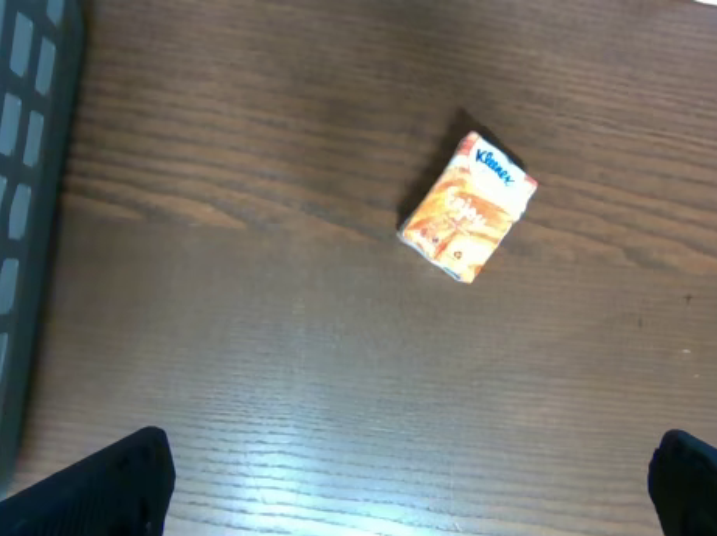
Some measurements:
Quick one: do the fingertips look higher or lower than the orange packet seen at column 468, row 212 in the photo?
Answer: In the photo, the fingertips appear lower than the orange packet seen at column 468, row 212.
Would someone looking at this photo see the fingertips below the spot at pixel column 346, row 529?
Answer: No.
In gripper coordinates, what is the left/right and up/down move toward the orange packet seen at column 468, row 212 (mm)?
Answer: You'd move 34 mm right and 20 mm down.
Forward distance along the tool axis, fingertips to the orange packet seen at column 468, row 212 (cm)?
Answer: Roughly 20.7 cm ahead of the tips.
